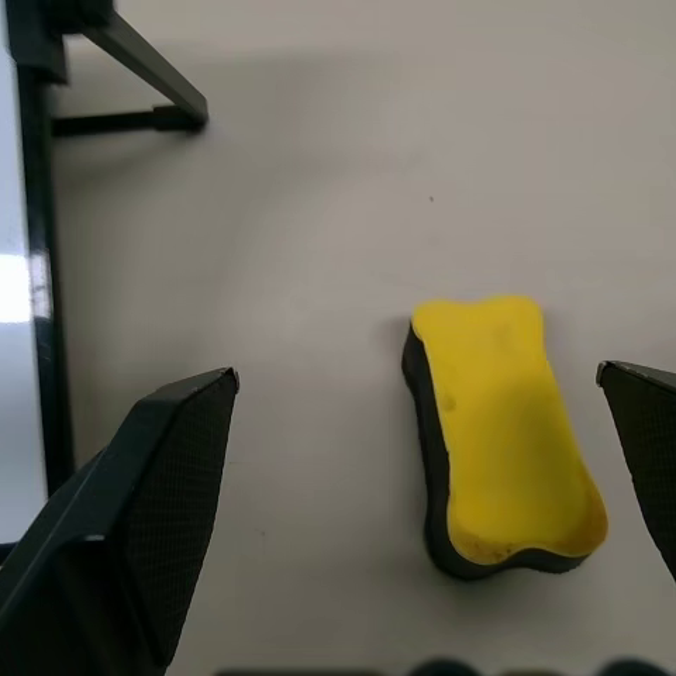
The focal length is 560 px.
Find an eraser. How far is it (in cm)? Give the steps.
Location: (504, 430)
Opposite edges: (485, 299), (521, 566)
Size in the image = sqrt((521 - 485)**2 + (566 - 299)**2) = 269 px
Real size ~ 6.7 cm
Distance from the camera = focal length * real size / size in the image = 560 * 6.7 / 269 = 13.9 cm
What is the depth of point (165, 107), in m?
0.190
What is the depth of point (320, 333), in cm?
16.2
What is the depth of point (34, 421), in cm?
11.4
